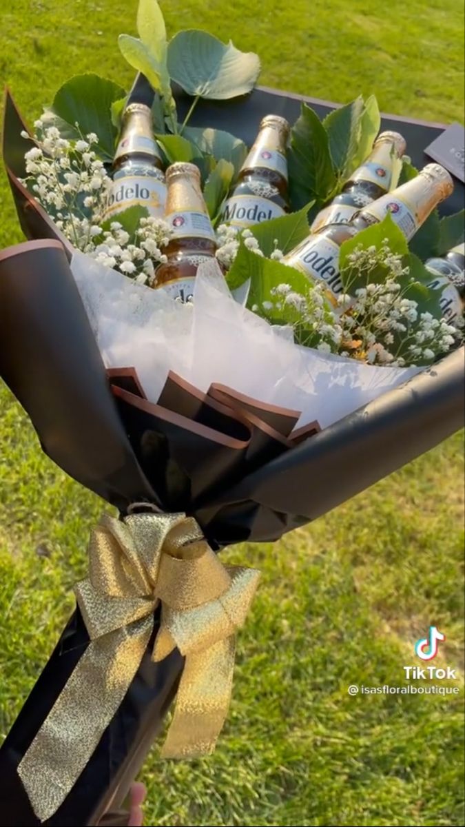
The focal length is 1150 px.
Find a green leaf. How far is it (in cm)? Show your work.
Pixel: (309, 160)
Edges: (305, 103), (311, 200)
Span in the image = sqrt((311 - 305)**2 + (200 - 103)**2) = 97 px
Real span ~ 9.9 cm
Depth = focal length * real span / span in the image = 1150 * 9.9 / 97 = 117.4 cm
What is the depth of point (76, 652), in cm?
103.3
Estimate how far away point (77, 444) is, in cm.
91.8
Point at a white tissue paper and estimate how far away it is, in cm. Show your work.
Pixel: (220, 346)
Edges: (78, 289), (377, 396)
Span in the image = sqrt((377 - 78)**2 + (396 - 289)**2) = 318 px
Real span ~ 25.7 cm
Depth = focal length * real span / span in the image = 1150 * 25.7 / 318 = 92.9 cm
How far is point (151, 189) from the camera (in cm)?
106.6
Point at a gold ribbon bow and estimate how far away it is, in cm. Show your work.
Pixel: (125, 640)
Edges: (45, 819), (200, 528)
Span in the image = sqrt((200 - 45)**2 + (819 - 528)**2) = 330 px
Real span ~ 28.5 cm
Depth = focal length * real span / span in the image = 1150 * 28.5 / 330 = 99.3 cm
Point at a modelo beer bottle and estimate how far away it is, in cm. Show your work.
Pixel: (393, 202)
Edges: (300, 269), (449, 175)
Span in the image = sqrt((449 - 300)**2 + (269 - 175)**2) = 176 px
Real span ~ 16.7 cm
Depth = focal length * real span / span in the image = 1150 * 16.7 / 176 = 109.1 cm
